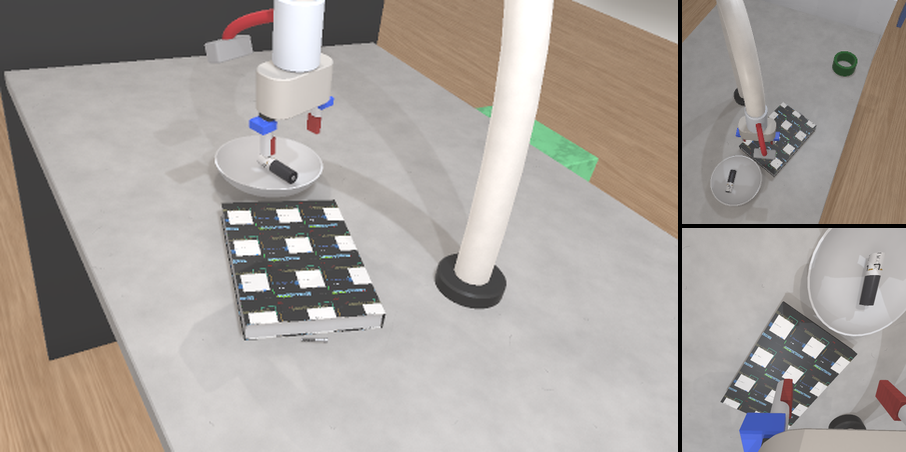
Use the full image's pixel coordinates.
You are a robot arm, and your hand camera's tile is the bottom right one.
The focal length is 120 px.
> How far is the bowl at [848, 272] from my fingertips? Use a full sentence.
The distance from the fingertips to the bowl at [848, 272] is 7.0 in.
